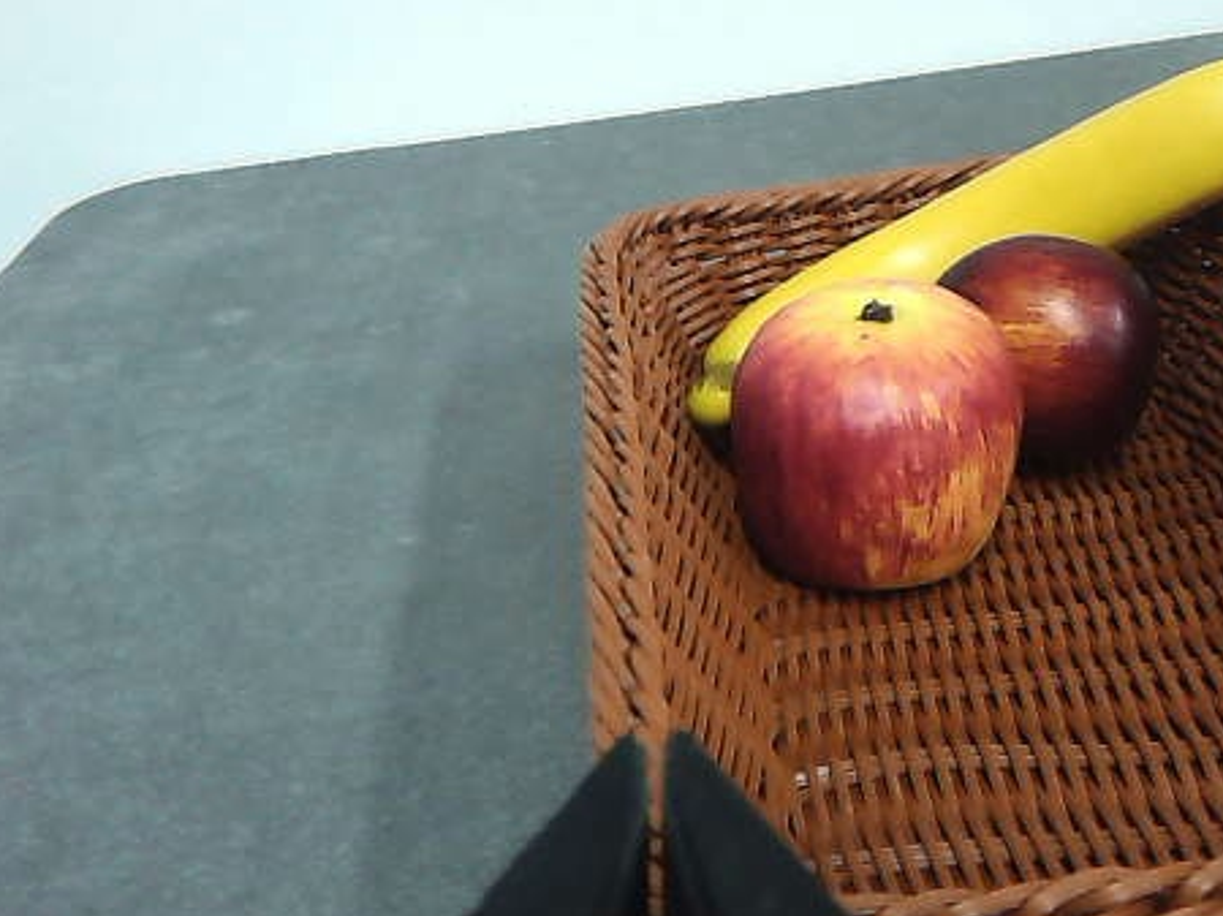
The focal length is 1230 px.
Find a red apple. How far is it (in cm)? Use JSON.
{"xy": [876, 433], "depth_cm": 27.0}
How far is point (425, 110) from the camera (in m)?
0.680
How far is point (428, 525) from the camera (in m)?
0.369
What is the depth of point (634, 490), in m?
0.260
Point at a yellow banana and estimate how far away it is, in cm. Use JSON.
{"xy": [1074, 186], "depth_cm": 34.7}
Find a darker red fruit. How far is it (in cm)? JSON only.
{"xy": [1074, 338], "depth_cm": 31.2}
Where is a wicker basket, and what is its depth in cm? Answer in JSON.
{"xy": [1074, 718], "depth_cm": 26.6}
